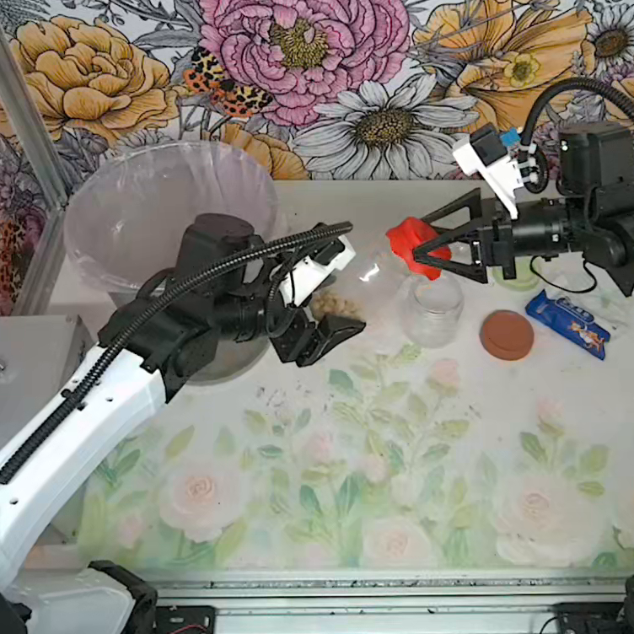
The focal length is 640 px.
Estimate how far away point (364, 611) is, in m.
0.788
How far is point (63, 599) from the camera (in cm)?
55.0
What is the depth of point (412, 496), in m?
0.868
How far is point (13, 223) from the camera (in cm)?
111.7
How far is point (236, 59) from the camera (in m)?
1.063
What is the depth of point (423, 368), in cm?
99.2
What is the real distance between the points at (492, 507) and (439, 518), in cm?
7.3
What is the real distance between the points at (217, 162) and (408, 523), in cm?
55.1
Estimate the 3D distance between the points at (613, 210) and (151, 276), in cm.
43.9
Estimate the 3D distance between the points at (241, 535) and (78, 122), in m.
0.766
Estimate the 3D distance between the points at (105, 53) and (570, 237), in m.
0.803
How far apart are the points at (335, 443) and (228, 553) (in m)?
0.200
